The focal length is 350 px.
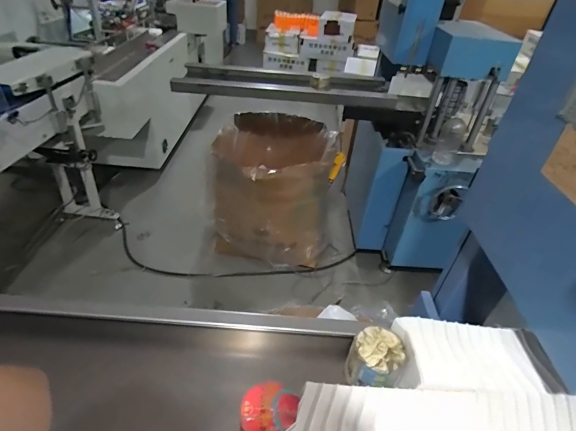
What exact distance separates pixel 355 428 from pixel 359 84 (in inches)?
61.55

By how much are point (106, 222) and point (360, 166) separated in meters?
1.633

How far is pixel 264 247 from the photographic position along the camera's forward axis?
71.49 inches

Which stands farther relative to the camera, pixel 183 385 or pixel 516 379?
pixel 183 385

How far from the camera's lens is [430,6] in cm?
143.5

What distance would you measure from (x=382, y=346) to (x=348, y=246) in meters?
1.686

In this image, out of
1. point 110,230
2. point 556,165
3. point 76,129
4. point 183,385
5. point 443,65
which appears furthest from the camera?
point 110,230

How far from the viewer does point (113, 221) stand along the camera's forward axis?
221.8 cm

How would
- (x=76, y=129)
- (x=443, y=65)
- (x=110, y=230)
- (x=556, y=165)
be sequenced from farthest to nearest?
1. (x=110, y=230)
2. (x=76, y=129)
3. (x=443, y=65)
4. (x=556, y=165)

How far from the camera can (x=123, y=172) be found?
268.5 centimetres

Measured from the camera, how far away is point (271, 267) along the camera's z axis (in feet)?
6.249

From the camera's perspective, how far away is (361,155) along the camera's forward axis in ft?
7.020

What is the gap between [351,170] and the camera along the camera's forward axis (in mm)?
2296

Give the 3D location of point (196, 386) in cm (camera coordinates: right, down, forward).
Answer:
(-19.4, 36.3, 74.0)

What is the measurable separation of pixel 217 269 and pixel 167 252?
1.139 ft

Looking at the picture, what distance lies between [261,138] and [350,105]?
674mm

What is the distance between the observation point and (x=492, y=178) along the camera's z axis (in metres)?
0.664

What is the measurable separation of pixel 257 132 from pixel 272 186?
0.658m

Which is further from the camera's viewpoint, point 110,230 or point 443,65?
point 110,230

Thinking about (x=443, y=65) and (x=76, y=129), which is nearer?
(x=443, y=65)

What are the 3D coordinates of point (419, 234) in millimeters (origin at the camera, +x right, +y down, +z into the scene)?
(648, 94, 1708)

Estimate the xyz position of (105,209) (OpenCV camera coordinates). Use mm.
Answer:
(-1159, -41, 2218)

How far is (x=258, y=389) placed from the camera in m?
0.496
